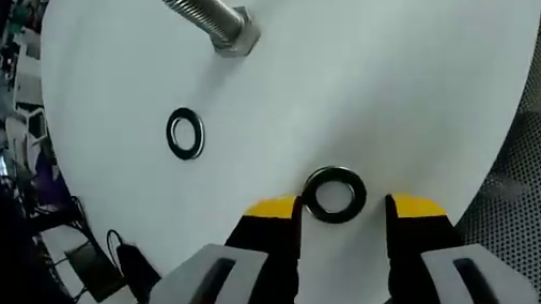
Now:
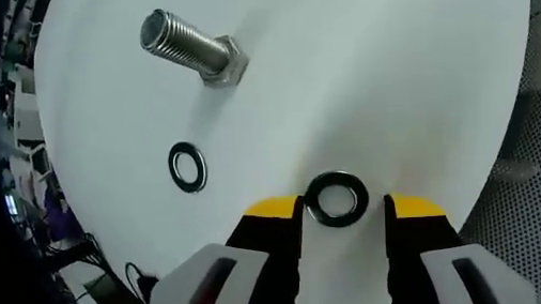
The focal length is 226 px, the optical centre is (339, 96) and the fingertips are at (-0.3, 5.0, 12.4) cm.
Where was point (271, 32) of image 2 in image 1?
[286, 9]
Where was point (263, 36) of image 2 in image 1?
[278, 12]
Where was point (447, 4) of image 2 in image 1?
[460, 5]
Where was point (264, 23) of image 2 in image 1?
out of view
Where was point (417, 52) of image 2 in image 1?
[428, 47]
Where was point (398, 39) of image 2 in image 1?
[410, 31]
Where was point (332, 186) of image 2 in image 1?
[331, 182]
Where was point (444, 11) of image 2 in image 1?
[457, 10]
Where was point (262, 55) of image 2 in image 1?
[274, 31]
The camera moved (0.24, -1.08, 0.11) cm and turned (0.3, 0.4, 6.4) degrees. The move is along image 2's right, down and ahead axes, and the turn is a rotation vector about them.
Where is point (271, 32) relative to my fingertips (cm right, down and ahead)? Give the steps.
In image 1: (286, 9)
Lens distortion: too large to triangulate
Depth ≈ 13.3 cm
Right of the camera ≈ -4.3 cm
Down from the camera ≈ -4.0 cm
Offset = (right, down, depth) - fingertips = (-4.3, -4.0, 13.3) - (-0.3, 5.0, 12.4) = (-4.0, -9.0, 0.9) cm
If I closed now, would that point be between the fingertips? no
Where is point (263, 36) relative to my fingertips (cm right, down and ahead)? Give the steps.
In image 1: (278, 12)
Lens distortion: too large to triangulate
Depth ≈ 13.3 cm
Right of the camera ≈ -4.8 cm
Down from the camera ≈ -3.7 cm
Offset = (right, down, depth) - fingertips = (-4.8, -3.7, 13.3) - (-0.3, 5.0, 12.4) = (-4.5, -8.7, 0.9) cm
If I closed now, would that point be between the fingertips? no
